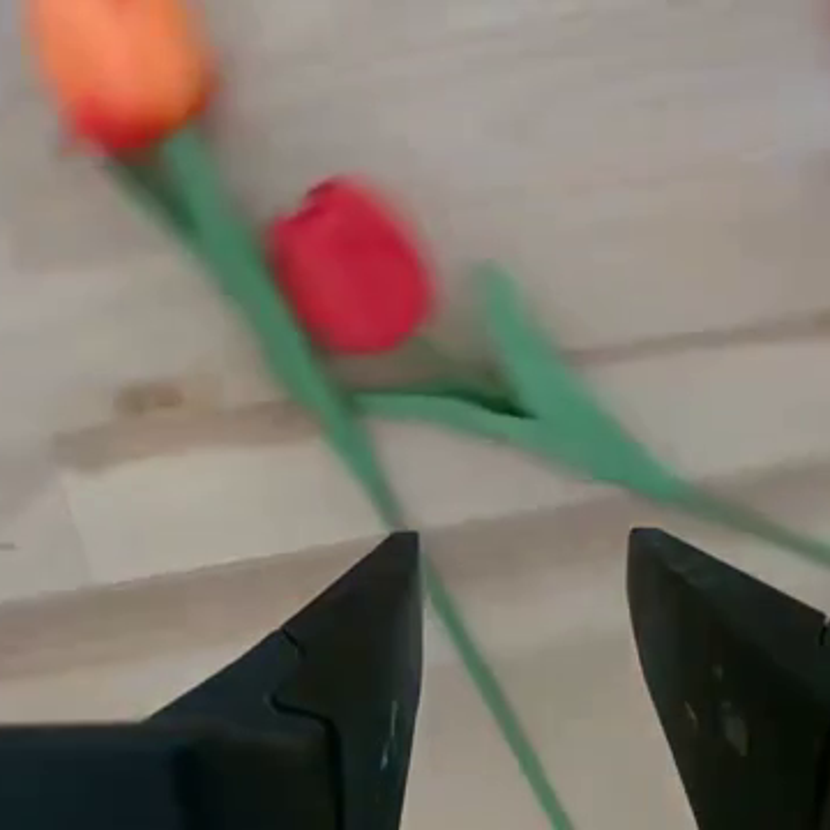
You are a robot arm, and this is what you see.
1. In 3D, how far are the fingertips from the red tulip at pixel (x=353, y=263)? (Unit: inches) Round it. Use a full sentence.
Distance from the claw tips to the red tulip at pixel (x=353, y=263) is estimated at 4 in.
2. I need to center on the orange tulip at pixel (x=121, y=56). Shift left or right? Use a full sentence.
With respect to the fingers, the orange tulip at pixel (x=121, y=56) is located on the left.
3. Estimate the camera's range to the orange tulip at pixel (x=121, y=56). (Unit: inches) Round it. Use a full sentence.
The range from the camera to the orange tulip at pixel (x=121, y=56) is 7 in.
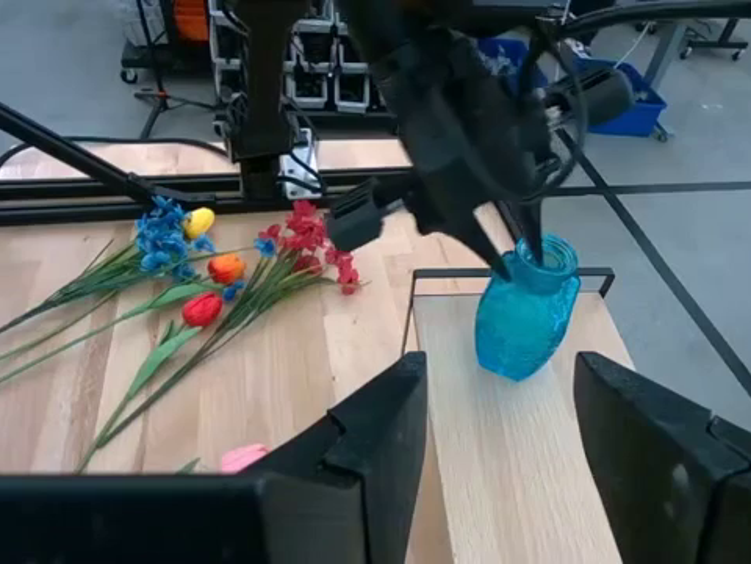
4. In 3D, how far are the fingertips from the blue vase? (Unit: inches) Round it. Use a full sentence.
Distance from the claw tips to the blue vase is estimated at 11 in.
